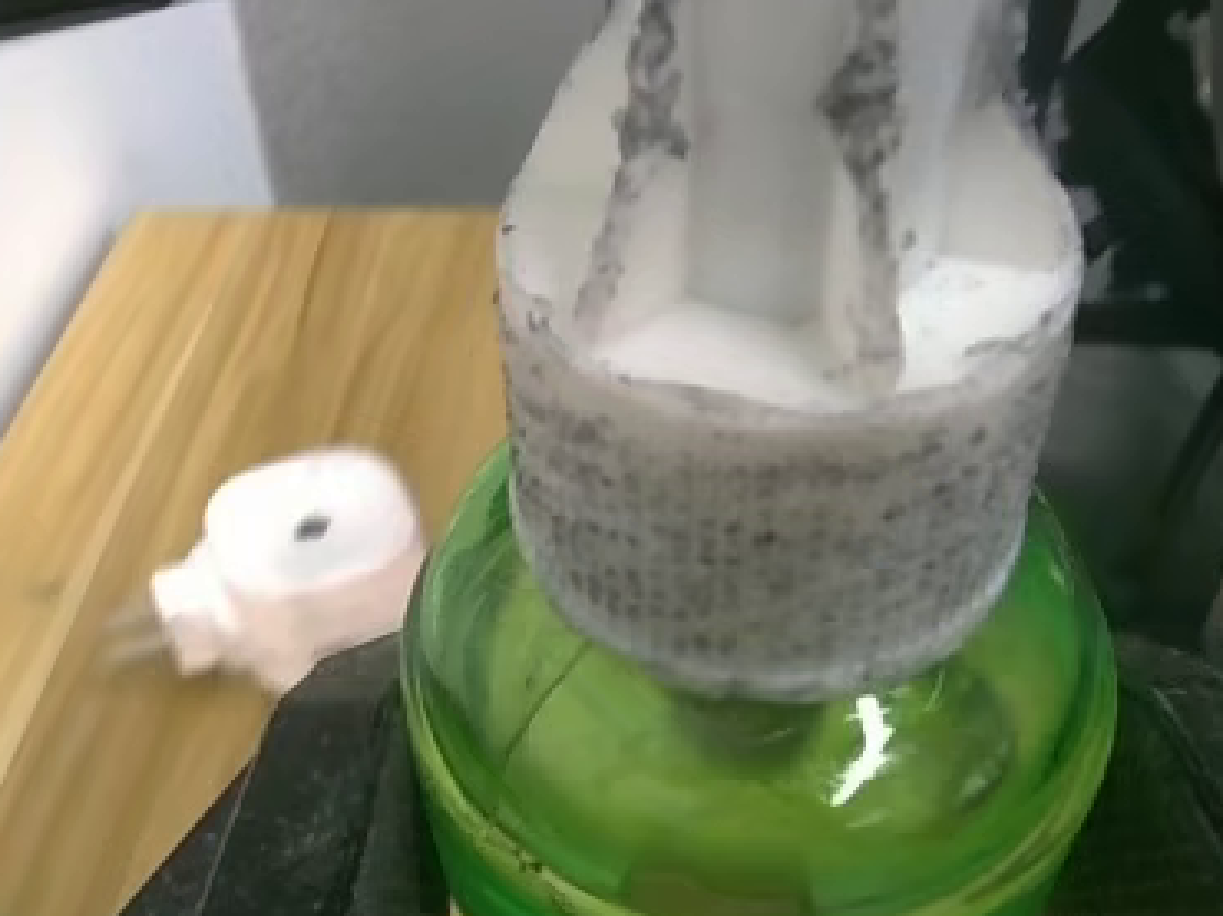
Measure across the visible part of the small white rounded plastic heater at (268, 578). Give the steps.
Actual size ≈ 7.5 cm
Endpoints: (157, 641), (411, 498)
Size in the image = √((411 − 157)² + (641 − 498)²) = 291 px
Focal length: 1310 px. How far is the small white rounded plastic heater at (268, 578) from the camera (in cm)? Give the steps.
Distance from the camera = focal length × actual size ÷ size in the image = 1310 × 7.5 ÷ 291 = 33.8 cm
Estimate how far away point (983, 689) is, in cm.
6.7
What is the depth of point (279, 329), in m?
0.48
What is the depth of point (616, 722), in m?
0.07
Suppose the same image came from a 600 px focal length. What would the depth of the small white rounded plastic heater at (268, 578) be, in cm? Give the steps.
Distance from the camera = focal length × actual size ÷ size in the image = 600 × 7.5 ÷ 291 = 15.5 cm
